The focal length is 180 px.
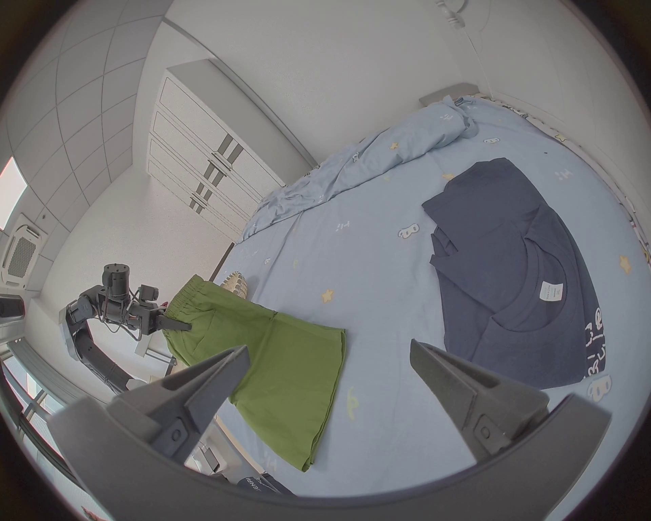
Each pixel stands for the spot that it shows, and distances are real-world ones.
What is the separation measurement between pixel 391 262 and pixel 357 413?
0.287 metres

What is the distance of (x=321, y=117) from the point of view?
1291 mm

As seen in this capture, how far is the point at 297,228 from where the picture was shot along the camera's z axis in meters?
0.760

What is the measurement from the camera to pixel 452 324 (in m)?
0.210

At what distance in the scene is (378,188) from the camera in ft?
1.809

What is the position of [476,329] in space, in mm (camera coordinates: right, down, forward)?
(206, 91, 181)

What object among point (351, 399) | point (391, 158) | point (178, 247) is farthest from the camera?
point (178, 247)

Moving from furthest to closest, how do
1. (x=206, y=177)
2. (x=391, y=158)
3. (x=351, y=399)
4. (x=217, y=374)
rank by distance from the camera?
(x=206, y=177) → (x=391, y=158) → (x=351, y=399) → (x=217, y=374)

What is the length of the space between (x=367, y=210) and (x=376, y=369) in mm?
430

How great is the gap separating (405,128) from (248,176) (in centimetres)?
137.2

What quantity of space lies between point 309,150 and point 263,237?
1.165 metres

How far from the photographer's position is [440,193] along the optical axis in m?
0.353

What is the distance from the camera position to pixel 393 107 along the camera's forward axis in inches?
41.64

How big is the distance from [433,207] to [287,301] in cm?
45.2

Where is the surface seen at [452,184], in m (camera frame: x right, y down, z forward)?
(0.303, -0.181, 0.338)

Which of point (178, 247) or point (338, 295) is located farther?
point (178, 247)

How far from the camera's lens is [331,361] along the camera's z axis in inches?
11.90

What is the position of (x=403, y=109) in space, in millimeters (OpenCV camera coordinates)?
(631, -1205, 1042)

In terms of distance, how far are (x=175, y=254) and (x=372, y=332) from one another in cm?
361.0

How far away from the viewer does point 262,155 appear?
1.275 m

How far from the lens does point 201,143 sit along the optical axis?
46.69 inches

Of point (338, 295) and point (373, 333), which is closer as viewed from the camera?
point (373, 333)

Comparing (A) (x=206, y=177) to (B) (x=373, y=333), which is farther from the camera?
(A) (x=206, y=177)
